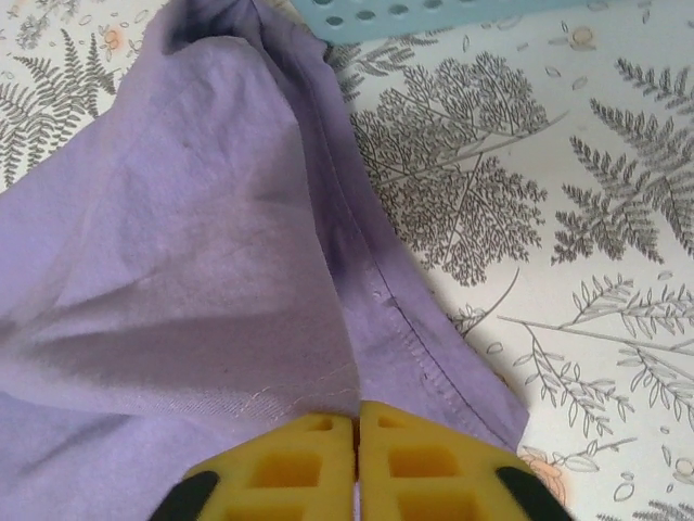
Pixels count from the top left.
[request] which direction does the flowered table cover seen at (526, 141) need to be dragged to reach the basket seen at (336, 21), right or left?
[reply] left
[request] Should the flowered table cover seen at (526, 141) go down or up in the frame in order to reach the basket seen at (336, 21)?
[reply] up
